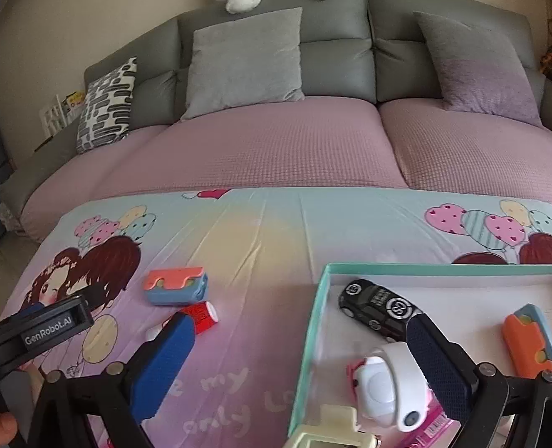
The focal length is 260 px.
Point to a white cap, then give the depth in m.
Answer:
(213, 311), 0.221 m

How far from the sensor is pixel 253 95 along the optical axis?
2.287ft

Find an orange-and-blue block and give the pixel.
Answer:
(529,339)

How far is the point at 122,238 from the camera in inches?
13.41

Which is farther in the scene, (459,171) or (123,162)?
(123,162)

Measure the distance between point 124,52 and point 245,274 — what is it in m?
1.31

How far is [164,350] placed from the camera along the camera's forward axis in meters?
0.08

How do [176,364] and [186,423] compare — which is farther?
[186,423]

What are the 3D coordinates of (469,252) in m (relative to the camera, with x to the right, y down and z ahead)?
(0.201, 0.027, 0.210)

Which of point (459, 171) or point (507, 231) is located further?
point (459, 171)

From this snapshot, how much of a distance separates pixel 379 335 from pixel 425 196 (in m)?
0.21

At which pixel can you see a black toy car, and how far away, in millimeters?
(379, 309), 169 millimeters

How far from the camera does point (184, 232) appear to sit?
324 mm

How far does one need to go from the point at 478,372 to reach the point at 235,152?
50.1cm

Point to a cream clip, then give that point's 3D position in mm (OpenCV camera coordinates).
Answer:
(330,447), at (33, 152, 122)

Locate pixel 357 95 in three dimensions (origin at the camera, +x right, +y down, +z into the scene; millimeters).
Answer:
(262, -439, 754)

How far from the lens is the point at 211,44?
70.0cm

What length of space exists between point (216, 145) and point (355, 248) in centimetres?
40.8

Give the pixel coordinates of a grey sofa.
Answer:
(335, 55)

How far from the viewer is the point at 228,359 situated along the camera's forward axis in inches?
7.58

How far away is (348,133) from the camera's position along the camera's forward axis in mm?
489

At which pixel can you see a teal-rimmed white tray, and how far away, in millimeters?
(318,303), 188 millimeters

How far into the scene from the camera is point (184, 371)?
0.620 feet
